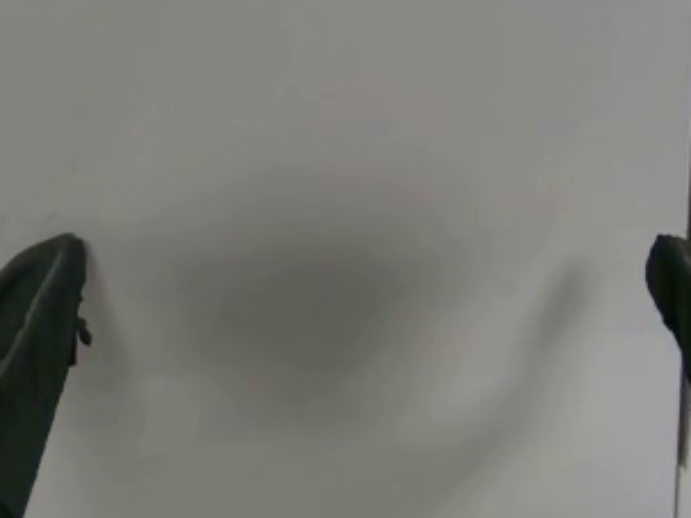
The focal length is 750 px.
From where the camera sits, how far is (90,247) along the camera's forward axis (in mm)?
160

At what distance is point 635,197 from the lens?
0.643ft

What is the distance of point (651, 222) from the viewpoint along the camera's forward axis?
205 millimetres

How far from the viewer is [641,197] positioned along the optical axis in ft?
0.646
